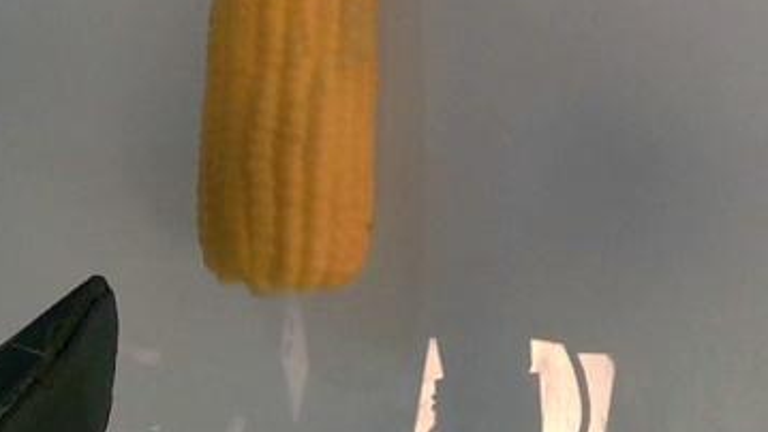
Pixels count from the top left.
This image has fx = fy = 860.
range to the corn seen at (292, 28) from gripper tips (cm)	14.4
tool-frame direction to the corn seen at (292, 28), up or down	down
